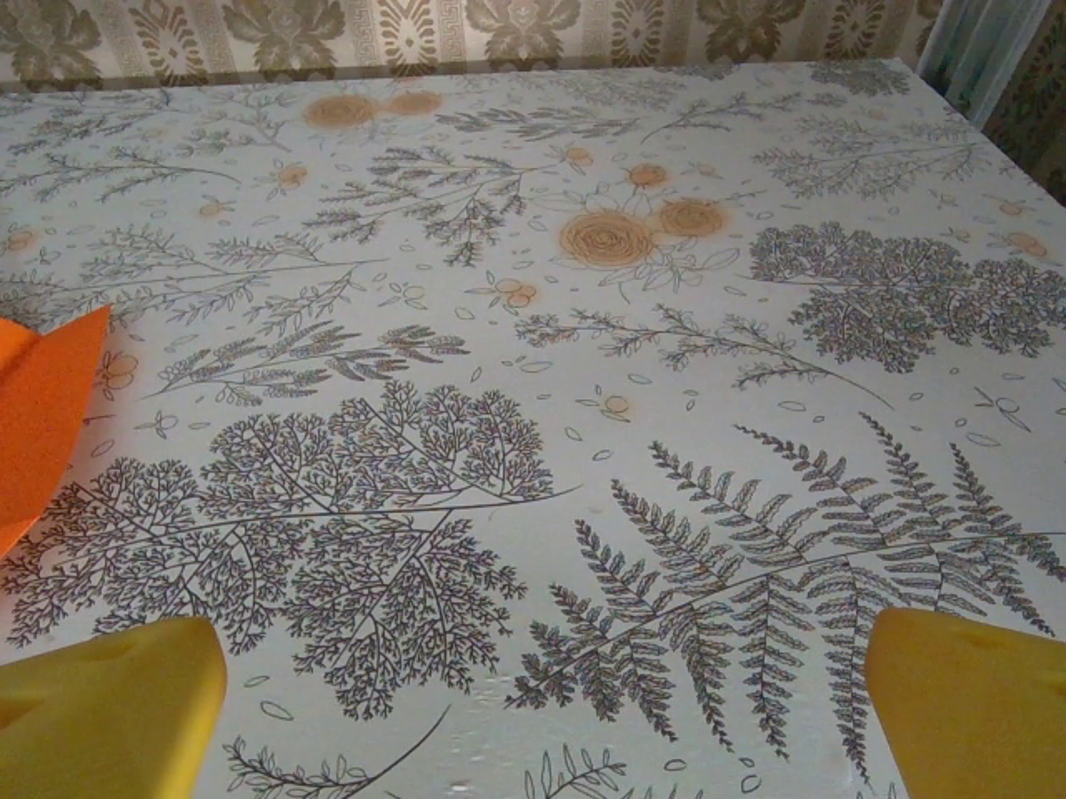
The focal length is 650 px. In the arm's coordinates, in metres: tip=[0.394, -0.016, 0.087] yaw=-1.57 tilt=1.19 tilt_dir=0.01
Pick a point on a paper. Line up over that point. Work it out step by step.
Paper: at (45, 370)
Going straight down, the gripper lands at: (546, 774)
Offset right in the picture ≈ -0.172 m
Offset up in the picture ≈ 0.123 m
Picture right, in the arm's axes = (cos(yaw), sin(yaw)) = (cos(-1.57), sin(-1.57)) = (0.001, -1.000)
Picture up, in the arm's axes = (-sin(yaw), cos(yaw)) = (1.000, 0.001)
Move = offset right * picture right + offset up * picture up = -0.172 * (0.001, -1.000) + 0.123 * (1.000, 0.001) = (0.123, 0.172) m
Goal = tip + move = (0.394, -0.016) + (0.123, 0.172) = (0.517, 0.156) m
Distance to move = sqrt(0.123^2 + 0.172^2) = 0.211 m
Already lined up (within 0.02 m)? 0.211 >= 0.02, so no
